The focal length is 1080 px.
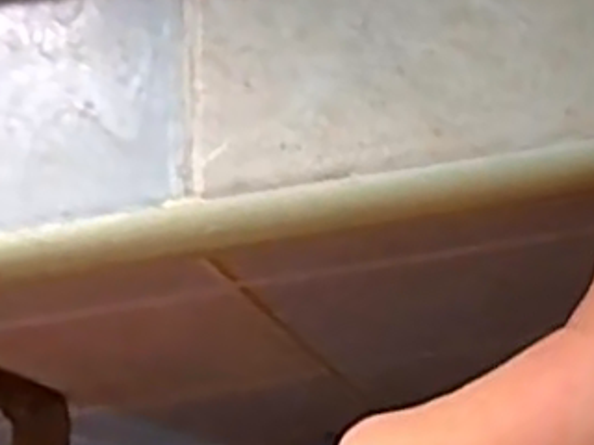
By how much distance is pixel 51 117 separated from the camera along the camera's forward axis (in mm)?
386

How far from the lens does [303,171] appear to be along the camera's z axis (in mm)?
359

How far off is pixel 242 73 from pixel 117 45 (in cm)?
4.6

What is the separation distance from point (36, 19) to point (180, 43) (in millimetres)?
55

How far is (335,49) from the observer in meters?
0.368

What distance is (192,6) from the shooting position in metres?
0.390

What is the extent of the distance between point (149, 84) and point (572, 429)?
20.0 centimetres

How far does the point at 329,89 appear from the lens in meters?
0.364

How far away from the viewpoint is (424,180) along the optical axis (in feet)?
1.140

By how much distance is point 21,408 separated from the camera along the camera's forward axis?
1.710 ft

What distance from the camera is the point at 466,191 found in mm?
349

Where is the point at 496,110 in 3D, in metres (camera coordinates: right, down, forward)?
(0.064, -0.036, 0.349)

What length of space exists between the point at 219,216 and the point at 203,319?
111 millimetres

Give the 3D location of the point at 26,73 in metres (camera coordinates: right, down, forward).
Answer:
(-0.088, -0.051, 0.396)

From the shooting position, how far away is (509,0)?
36.1cm

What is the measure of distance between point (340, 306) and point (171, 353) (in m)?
0.071

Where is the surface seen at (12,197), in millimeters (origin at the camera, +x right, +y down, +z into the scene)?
(-87, -9, 379)
